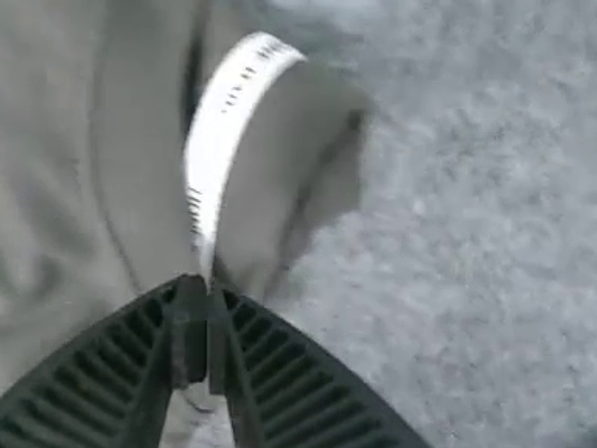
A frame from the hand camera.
Depth reading at the surface at x=286, y=274, in centimetres?
Around 19.1 cm
Depth reading at the white label located at x=216, y=145, in centimetres?
Around 16.1 cm
Depth reading at the surface at x=89, y=143, in centimetres?
Around 16.2 cm
Depth reading at the surface at x=333, y=318, in centimetres?
Around 19.7 cm
Depth reading at the surface at x=460, y=288, in centimetres?
Around 19.7 cm
